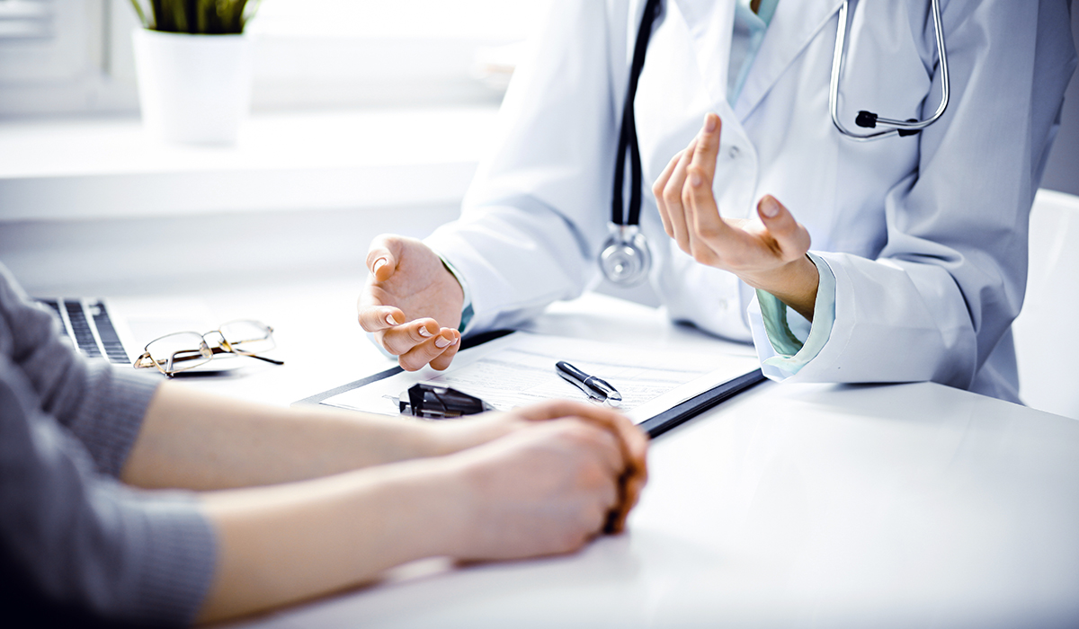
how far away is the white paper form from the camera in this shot 106.5 cm
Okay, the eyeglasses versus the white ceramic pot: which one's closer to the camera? the eyeglasses
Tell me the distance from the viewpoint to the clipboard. 95.9 cm
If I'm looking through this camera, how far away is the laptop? 114.9 cm
